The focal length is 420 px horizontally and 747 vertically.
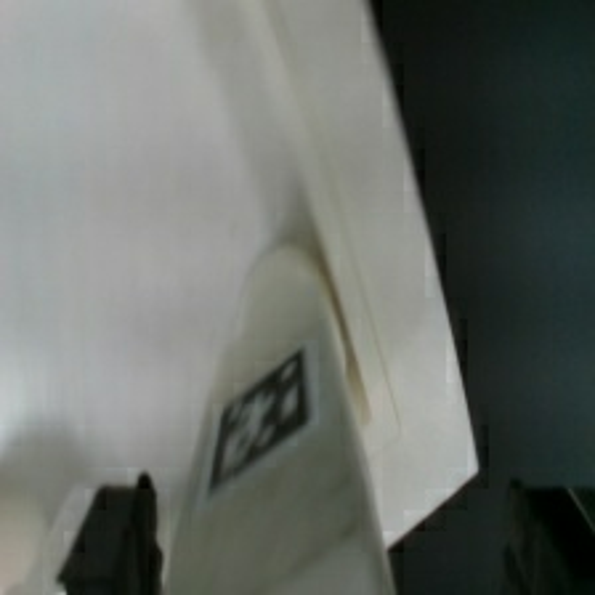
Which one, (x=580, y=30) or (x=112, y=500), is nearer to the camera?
(x=112, y=500)

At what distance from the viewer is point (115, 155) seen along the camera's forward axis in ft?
0.435

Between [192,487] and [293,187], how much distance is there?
0.241 feet

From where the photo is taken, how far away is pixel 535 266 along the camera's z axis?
154mm

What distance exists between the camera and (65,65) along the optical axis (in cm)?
12.7

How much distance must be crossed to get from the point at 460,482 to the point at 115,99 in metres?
0.128

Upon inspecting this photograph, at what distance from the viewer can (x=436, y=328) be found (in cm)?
12.4

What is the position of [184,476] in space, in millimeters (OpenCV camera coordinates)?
(-43, 38, 156)

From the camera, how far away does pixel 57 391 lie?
14.5 cm

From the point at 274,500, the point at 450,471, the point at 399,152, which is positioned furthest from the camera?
the point at 450,471

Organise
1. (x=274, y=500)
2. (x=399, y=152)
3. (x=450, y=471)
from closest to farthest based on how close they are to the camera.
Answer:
(x=274, y=500) → (x=399, y=152) → (x=450, y=471)

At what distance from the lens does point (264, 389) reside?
0.092 m

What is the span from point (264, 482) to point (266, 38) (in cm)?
6.4

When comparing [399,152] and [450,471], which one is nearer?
[399,152]

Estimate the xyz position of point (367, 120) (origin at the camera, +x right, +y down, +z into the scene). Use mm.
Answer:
(18, -26, 111)

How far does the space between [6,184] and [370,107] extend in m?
0.113

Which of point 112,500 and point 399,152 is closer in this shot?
point 112,500

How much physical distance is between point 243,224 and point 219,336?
0.95 inches

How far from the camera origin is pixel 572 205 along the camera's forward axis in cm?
15.1

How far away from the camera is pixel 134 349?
0.476ft

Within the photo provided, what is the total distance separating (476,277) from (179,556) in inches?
4.77

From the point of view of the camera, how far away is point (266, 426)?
0.081 meters

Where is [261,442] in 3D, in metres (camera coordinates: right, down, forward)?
(-0.008, 0.016, 0.079)
